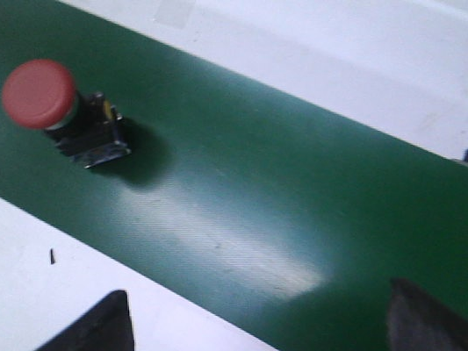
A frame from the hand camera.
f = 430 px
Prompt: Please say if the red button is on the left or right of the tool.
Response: Left.

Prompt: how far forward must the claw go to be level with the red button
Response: 10.5 centimeters.

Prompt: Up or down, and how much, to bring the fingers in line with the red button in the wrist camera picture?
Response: 4.8 centimeters up.

